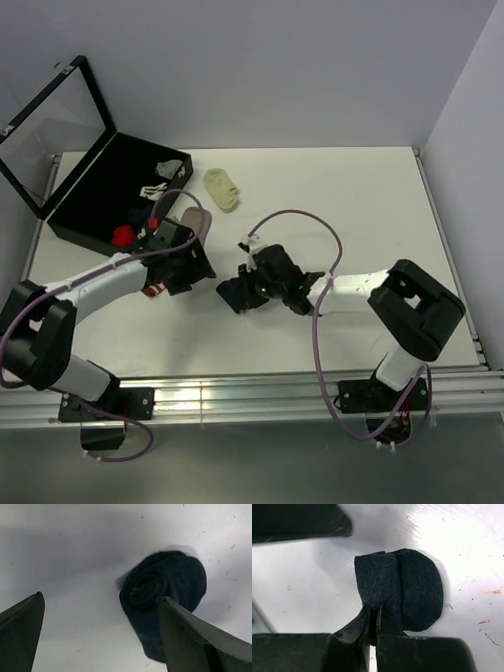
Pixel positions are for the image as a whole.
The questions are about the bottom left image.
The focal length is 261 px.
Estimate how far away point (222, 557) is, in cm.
24.1
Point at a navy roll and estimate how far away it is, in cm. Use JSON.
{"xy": [165, 585], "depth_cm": 20.1}
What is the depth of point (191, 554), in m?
0.223
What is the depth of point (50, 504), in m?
0.155
